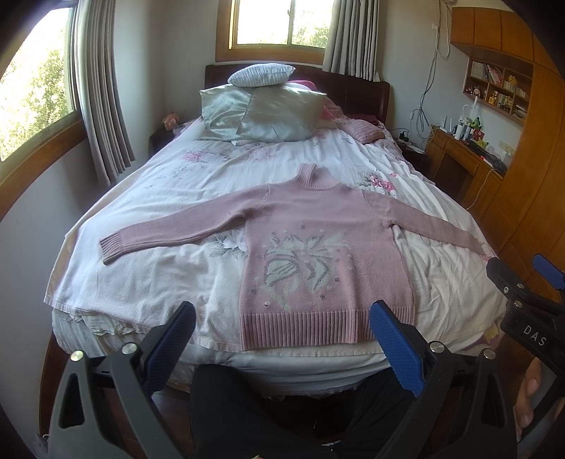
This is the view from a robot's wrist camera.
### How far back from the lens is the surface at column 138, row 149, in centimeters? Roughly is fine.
Roughly 150 cm.

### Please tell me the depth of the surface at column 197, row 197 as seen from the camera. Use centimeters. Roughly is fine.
67 cm.

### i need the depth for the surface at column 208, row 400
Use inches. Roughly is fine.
That's 13 in.

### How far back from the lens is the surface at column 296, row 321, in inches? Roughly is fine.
It's 17 in away.

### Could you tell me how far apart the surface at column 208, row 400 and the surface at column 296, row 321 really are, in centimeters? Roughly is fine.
About 26 cm, straight-line.

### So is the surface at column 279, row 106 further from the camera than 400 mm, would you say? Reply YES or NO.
YES

